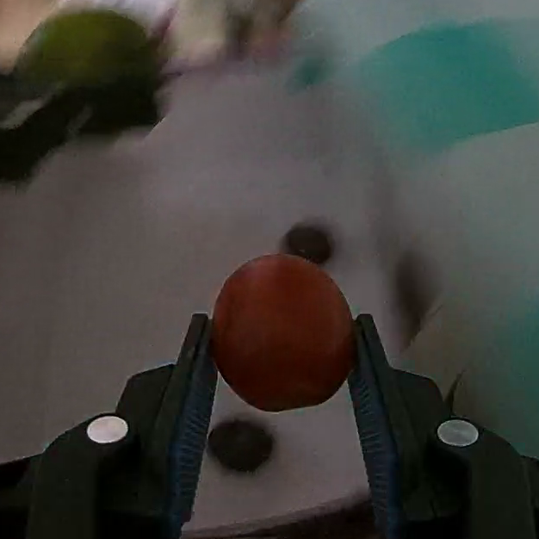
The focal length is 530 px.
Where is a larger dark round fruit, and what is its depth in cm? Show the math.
Position in the image: (284, 323)
Edge pixels: (283, 255), (283, 410)
Apparent size = 410 - 255 = 155 px
Real size ≈ 3.3 cm
Depth = focal length · real size / apparent size = 530 · 3.3 / 155 = 11.3 cm
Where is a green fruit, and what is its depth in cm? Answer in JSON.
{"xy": [78, 47], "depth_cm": 23.1}
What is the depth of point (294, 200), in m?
0.458
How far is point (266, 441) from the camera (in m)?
0.328
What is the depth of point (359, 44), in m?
0.228
